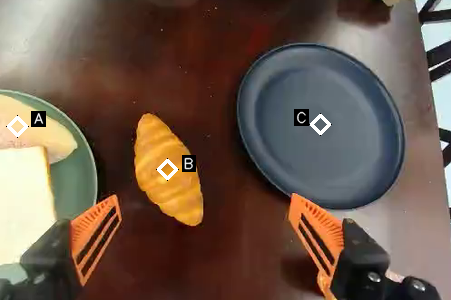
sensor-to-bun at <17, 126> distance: 8.2 in
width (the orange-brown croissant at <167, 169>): 2.6 in
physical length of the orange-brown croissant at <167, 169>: 4.7 in
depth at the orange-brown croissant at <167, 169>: 9.2 in
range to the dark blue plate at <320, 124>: 12.6 in
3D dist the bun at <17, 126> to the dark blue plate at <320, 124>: 14.7 in
